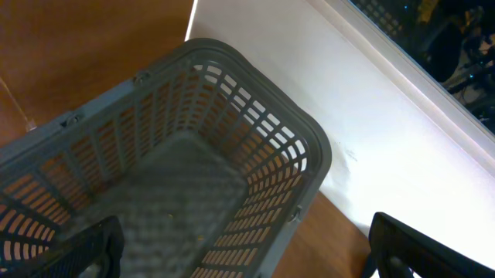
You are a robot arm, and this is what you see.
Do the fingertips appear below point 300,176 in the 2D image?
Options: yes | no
yes
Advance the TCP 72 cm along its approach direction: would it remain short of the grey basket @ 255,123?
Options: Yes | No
No
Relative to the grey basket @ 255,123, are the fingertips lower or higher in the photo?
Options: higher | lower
lower
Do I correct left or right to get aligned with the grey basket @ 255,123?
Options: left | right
right
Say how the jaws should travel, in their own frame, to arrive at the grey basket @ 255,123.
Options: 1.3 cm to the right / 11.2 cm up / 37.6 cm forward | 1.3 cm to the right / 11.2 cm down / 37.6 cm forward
1.3 cm to the right / 11.2 cm down / 37.6 cm forward
